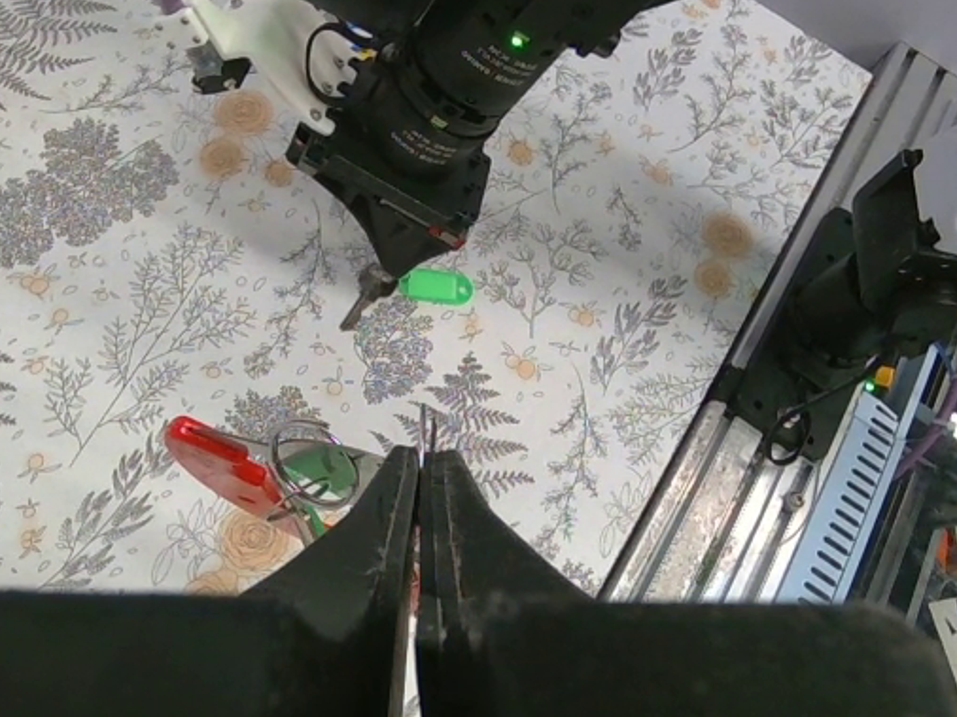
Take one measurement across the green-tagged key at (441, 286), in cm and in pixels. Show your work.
Physical size ≈ 4.7 cm
Opposite edges: (399, 281), (471, 290)
Apparent size = √((471 - 399)² + (290 - 281)²) = 73 px
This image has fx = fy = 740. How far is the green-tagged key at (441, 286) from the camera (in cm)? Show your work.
Distance from the camera = focal length · physical size / apparent size = 740 · 4.7 / 73 = 47.6 cm
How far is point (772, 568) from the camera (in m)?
0.452
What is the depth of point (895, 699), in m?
0.031
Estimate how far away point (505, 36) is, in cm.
27.9
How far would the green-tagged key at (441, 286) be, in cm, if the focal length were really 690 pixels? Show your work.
Distance from the camera = focal length · physical size / apparent size = 690 · 4.7 / 73 = 44.4 cm
